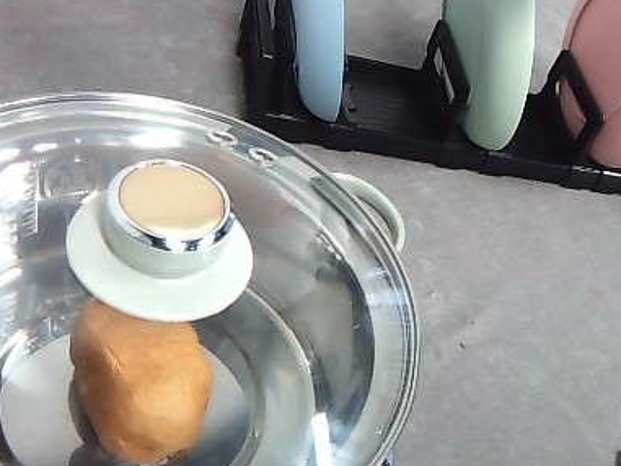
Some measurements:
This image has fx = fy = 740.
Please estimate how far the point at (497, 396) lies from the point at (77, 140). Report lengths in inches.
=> about 12.7 in
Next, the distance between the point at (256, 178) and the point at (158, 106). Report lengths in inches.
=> about 2.5 in
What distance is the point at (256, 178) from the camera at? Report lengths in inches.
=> about 15.5 in
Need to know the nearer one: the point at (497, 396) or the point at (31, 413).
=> the point at (31, 413)
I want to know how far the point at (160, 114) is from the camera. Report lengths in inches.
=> about 15.8 in
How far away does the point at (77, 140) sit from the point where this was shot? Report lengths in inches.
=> about 15.4 in
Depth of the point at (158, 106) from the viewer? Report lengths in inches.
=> about 15.8 in
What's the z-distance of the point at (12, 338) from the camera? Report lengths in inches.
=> about 15.9 in
